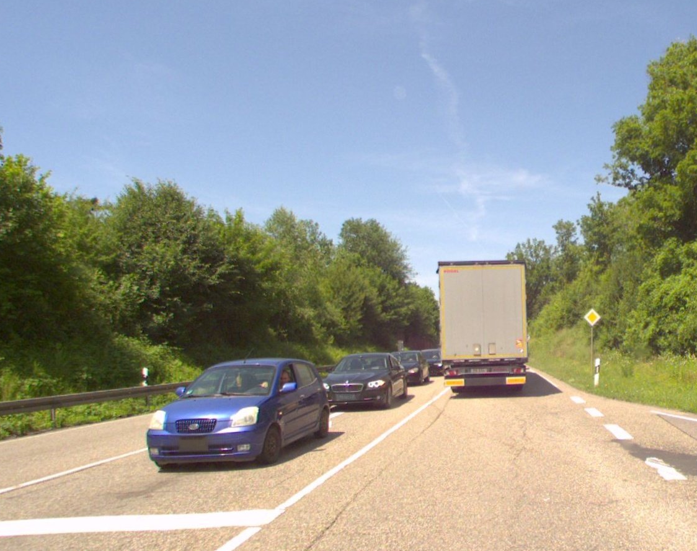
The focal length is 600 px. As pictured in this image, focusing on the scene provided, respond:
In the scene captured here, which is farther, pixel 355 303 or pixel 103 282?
pixel 355 303

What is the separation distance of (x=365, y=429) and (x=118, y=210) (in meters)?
22.2

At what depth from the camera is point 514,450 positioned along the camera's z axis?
8409mm

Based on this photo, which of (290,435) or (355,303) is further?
(355,303)

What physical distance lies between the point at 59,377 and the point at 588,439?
1712 centimetres

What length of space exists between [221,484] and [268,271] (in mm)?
29322

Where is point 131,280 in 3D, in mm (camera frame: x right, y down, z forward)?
(-8158, 365, 27804)

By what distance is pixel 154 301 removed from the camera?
29.0m

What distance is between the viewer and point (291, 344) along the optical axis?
42.1 m

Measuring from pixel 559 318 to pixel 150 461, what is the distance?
51.6 metres

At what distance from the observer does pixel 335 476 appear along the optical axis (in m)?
7.47

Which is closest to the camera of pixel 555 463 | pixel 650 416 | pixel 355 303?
pixel 555 463

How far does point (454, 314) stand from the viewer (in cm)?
1691

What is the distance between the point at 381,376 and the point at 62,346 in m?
12.4

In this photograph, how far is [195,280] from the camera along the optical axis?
97.0 feet

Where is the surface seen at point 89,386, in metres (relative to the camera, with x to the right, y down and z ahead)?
(-7.59, 3.54, 21.53)

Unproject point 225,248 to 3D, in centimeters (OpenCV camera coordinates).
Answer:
(-531, -114, 3190)

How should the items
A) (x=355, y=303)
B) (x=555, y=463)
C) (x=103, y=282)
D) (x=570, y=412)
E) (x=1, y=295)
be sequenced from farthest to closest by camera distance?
(x=355, y=303), (x=103, y=282), (x=1, y=295), (x=570, y=412), (x=555, y=463)

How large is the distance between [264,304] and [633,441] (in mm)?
29387

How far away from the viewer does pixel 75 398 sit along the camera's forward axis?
59.5ft

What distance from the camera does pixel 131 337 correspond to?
27770 mm

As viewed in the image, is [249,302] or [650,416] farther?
[249,302]

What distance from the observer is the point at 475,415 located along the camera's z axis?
1310cm
